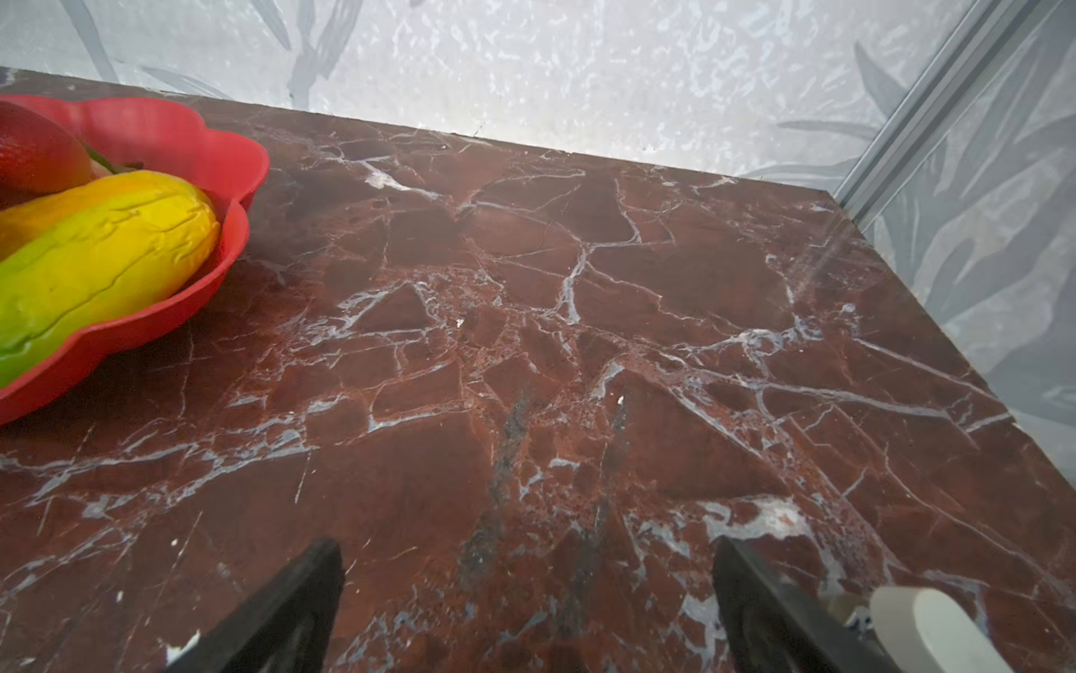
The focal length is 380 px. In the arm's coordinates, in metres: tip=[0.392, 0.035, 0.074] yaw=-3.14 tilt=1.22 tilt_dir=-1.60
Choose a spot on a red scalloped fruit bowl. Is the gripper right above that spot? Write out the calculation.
Red scalloped fruit bowl: pixel (154, 132)
Going straight down, the gripper lands at: (502, 610)
Offset right in the picture ≈ -0.240 m
Offset up in the picture ≈ 0.236 m
Picture right, in the arm's axes = (cos(yaw), sin(yaw)) = (cos(-3.14), sin(-3.14)) = (-1.000, -0.002)
Picture up, in the arm's axes = (-sin(yaw), cos(yaw)) = (0.002, -1.000)
Move = offset right · picture right + offset up · picture up = -0.240 · (-1.000, -0.002) + 0.236 · (0.002, -1.000) = (0.240, -0.236) m
Goal = tip + move = (0.392, 0.035) + (0.240, -0.236) = (0.632, -0.201) m
Length of the move = √(0.240² + (-0.236)²) = 0.337 m
Lined up (within 0.02 m)? 0.337 ≥ 0.02, so no
